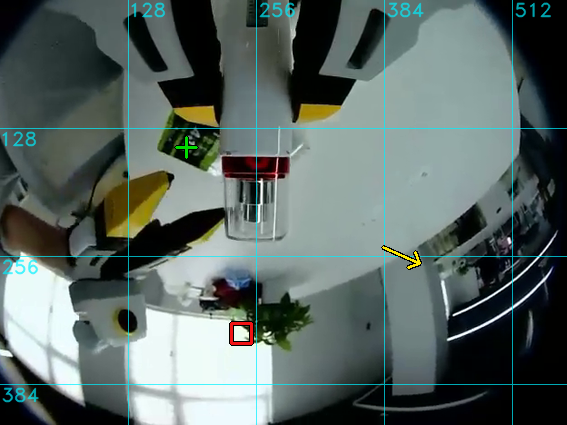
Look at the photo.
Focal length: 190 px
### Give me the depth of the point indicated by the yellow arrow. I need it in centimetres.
Around 198 cm.

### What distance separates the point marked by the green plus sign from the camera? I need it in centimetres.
Around 25 cm.

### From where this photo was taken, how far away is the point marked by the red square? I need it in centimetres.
Around 182 cm.

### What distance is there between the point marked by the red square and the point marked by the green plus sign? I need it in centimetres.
Around 216 cm.

